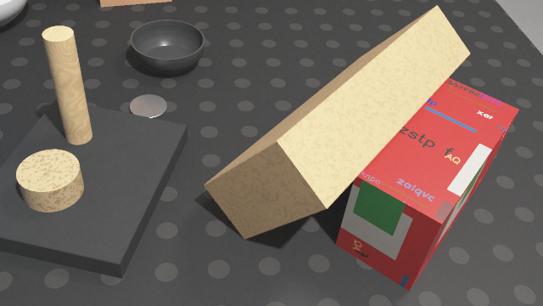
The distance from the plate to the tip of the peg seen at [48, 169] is 1.6 cm.
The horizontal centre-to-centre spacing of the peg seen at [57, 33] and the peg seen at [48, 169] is 4.3 cm.
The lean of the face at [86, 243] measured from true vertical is 90°.
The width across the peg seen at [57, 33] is 1.5 cm.
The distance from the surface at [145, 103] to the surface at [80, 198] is 9.8 cm.
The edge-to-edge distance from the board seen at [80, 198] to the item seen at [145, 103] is 1.0 cm.
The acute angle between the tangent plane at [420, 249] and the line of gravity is 0°.
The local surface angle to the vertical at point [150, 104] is 90°.
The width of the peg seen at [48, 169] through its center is 3.1 cm.
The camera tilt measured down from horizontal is 43°.
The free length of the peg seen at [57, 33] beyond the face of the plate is 7.0 cm.
